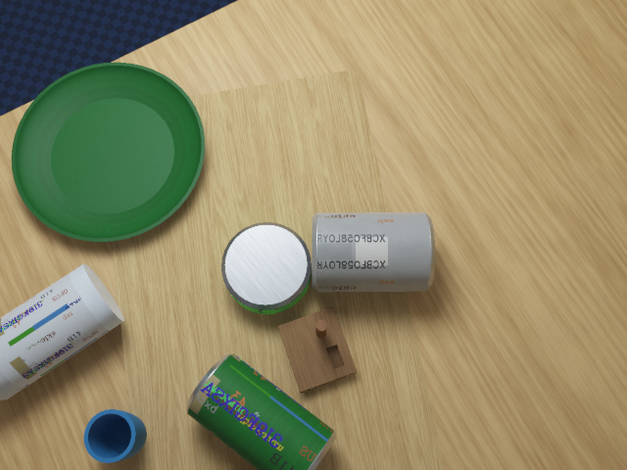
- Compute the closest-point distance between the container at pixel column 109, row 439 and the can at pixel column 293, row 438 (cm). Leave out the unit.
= 4
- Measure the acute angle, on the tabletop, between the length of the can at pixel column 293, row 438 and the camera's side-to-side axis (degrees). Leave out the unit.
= 37
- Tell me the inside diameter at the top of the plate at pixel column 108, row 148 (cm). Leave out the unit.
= 19
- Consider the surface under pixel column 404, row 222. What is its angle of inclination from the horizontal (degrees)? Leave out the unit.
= 33
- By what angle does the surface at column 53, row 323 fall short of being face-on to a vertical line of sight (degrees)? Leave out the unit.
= 15
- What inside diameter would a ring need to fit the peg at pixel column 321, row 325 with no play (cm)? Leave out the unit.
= 1
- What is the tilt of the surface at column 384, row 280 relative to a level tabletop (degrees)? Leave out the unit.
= 59
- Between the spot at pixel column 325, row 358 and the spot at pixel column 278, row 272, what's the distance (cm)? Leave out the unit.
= 9
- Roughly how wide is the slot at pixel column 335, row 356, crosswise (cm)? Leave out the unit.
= 1
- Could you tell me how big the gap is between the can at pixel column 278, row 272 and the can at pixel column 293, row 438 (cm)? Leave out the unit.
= 5
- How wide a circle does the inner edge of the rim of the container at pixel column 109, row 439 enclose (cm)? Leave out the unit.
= 4
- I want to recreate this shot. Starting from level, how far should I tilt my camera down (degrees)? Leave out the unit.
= 74
